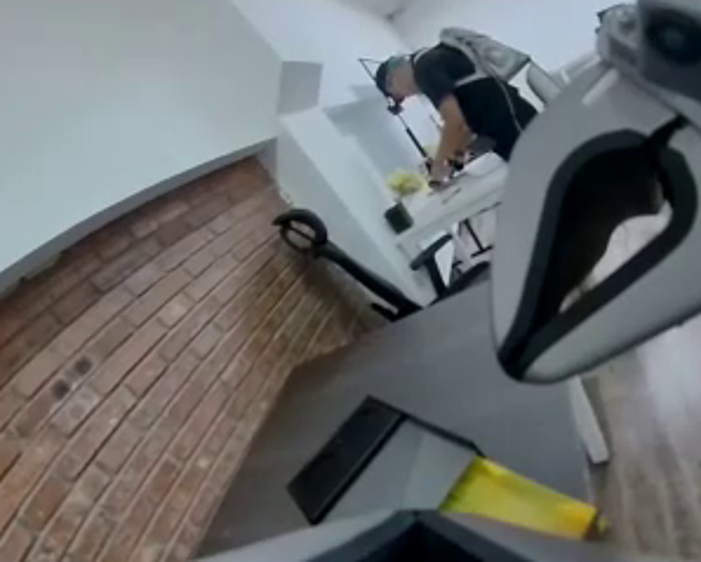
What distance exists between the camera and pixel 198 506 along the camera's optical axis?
71.9 centimetres

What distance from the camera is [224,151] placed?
1168 millimetres

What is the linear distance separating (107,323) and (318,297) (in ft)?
2.521

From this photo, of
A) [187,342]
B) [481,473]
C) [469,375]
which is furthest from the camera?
[187,342]

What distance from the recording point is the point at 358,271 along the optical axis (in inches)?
44.23

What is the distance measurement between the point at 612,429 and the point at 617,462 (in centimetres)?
13.1

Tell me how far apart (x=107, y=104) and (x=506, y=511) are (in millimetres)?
1273

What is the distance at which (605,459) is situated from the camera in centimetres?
87.2

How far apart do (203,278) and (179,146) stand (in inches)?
15.79

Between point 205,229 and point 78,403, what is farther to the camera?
point 205,229

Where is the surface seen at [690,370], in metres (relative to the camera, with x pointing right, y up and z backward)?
(1.173, -0.270, -0.884)

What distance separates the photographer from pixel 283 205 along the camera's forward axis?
58.69 inches

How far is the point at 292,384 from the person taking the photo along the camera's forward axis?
1.041 m

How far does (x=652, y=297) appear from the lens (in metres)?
0.084

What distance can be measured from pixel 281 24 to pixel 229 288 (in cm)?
119.4

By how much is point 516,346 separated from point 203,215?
3.913 feet

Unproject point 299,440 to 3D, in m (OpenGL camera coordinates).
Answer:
(-0.122, -0.360, -0.756)

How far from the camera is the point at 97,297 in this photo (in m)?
0.790

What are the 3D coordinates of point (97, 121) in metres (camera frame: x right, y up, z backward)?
(-0.669, 0.438, -0.842)

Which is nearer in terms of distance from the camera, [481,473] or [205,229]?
[481,473]

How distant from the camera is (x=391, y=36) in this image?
178.57 inches

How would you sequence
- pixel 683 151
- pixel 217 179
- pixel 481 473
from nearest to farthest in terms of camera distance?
pixel 683 151, pixel 481 473, pixel 217 179

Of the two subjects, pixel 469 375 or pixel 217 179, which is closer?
pixel 469 375
